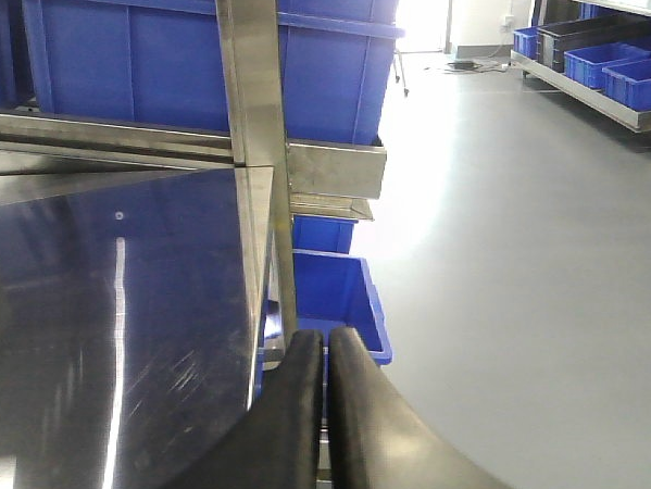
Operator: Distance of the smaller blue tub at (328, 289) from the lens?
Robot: approximately 132.5cm
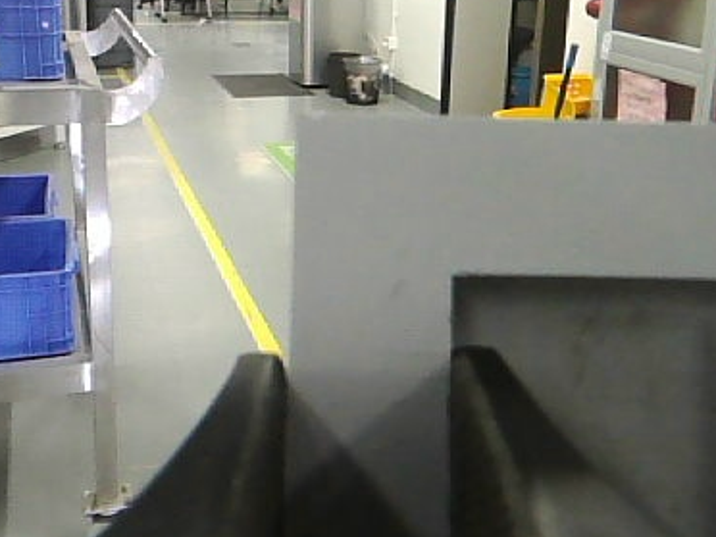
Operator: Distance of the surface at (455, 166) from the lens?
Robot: approximately 11.1cm
